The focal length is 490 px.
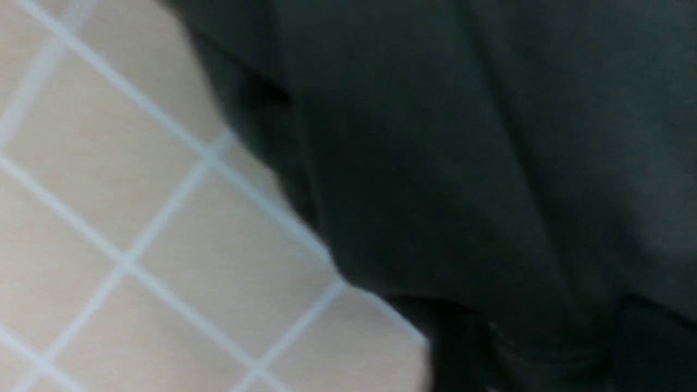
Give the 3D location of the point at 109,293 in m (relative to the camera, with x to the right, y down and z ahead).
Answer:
(-0.070, 0.025, 0.139)

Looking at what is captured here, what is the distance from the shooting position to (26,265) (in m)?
0.141

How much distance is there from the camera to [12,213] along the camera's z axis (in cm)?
13.8

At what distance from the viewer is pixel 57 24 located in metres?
0.123

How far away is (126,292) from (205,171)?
0.043 metres

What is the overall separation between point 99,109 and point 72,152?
1.4cm

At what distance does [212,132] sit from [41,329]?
3.20 inches

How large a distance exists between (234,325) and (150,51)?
0.074 m

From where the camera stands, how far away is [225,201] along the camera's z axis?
0.421 feet

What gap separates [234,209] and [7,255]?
2.75 inches

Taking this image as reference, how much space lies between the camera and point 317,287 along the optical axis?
0.131m

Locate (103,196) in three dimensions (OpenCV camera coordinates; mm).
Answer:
(-68, -2, 132)

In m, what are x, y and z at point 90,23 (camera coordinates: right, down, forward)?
(-0.066, -0.045, 0.122)

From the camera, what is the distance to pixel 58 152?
5.17 inches

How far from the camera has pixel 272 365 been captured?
138mm

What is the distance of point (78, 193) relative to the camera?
0.133 metres

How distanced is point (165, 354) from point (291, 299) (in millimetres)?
42

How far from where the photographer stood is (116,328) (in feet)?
0.465
